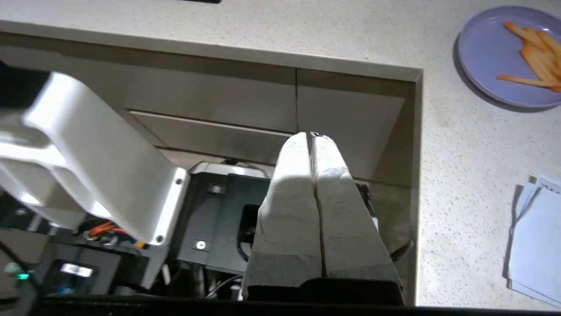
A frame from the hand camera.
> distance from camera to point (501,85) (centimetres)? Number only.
45.7
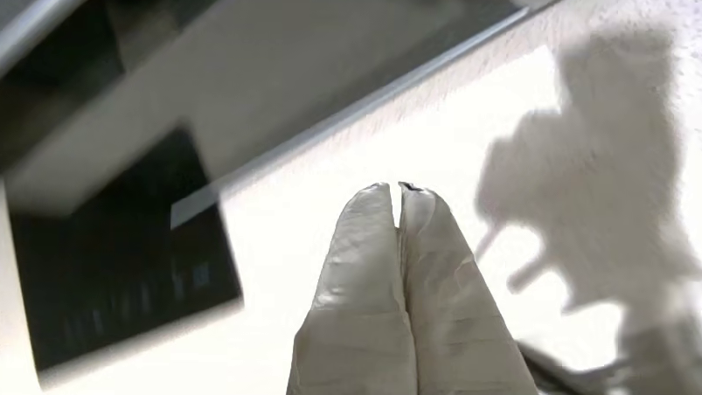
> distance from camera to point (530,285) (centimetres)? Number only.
42.7
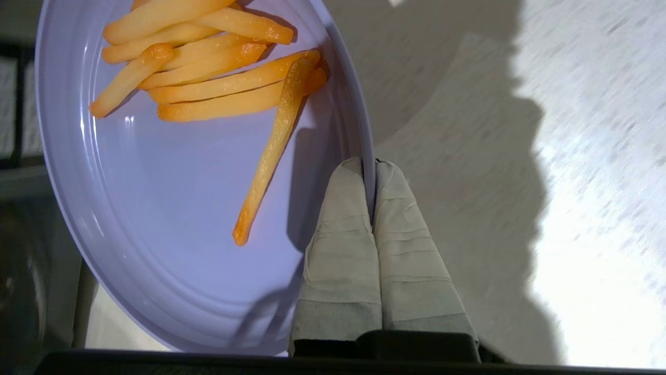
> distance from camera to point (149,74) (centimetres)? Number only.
17.9
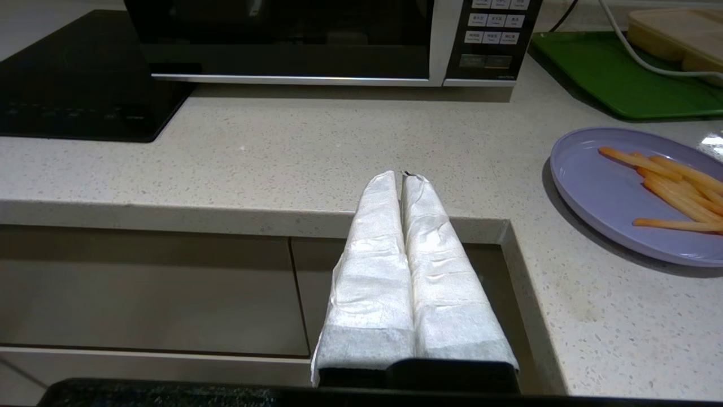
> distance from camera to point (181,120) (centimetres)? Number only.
44.5
